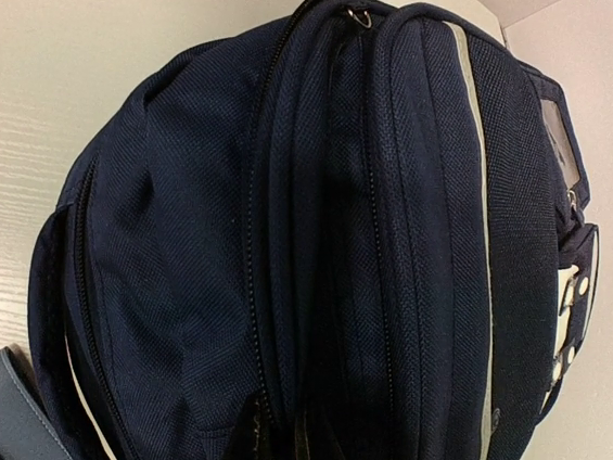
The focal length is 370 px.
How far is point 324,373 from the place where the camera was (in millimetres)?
97

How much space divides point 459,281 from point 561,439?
50.0cm

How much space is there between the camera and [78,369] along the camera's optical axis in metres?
0.14

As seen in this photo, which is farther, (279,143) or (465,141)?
(465,141)

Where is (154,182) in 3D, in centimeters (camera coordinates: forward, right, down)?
(10.0, -4.3, -1.3)

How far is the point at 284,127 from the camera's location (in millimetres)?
88

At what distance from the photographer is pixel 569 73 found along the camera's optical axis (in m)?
0.46

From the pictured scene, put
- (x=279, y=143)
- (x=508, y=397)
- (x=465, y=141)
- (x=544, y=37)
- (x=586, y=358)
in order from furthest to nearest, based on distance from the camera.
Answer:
(x=544, y=37)
(x=586, y=358)
(x=508, y=397)
(x=465, y=141)
(x=279, y=143)

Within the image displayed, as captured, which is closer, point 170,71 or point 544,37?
point 170,71

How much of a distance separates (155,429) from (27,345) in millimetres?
122

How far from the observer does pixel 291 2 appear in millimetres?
286

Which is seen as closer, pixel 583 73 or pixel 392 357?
pixel 392 357

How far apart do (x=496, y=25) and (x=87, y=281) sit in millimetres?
666

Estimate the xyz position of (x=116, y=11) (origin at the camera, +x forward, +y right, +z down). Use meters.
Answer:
(0.206, -0.131, -0.152)

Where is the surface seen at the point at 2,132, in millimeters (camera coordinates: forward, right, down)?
(164, -178, -56)

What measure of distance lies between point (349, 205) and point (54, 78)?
0.21 m

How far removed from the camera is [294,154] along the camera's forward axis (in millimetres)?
89

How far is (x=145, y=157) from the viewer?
9.9 centimetres

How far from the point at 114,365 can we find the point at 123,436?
0.03m

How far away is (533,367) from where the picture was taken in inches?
6.21

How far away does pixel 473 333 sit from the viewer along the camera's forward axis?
11.0 cm

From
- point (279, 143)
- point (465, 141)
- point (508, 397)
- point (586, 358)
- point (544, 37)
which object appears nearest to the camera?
point (279, 143)

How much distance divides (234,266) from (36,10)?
0.24 metres
